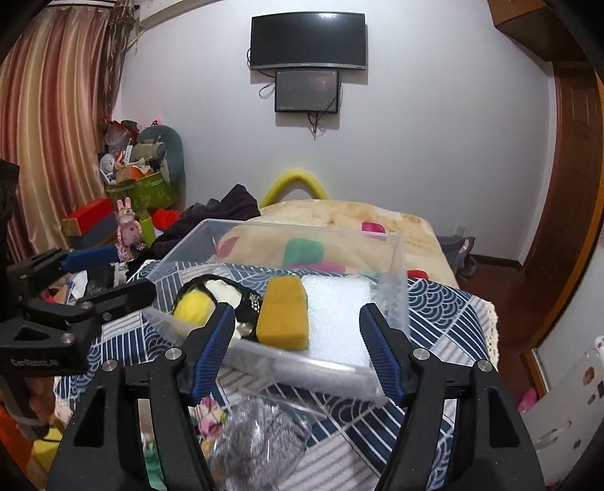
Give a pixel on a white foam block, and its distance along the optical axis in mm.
x=338, y=321, 204 millimetres

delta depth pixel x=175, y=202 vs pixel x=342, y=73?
626 millimetres.

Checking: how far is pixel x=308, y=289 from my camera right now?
241 millimetres.

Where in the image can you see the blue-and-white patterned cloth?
x=434, y=302

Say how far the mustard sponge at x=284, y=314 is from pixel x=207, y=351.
106 millimetres.

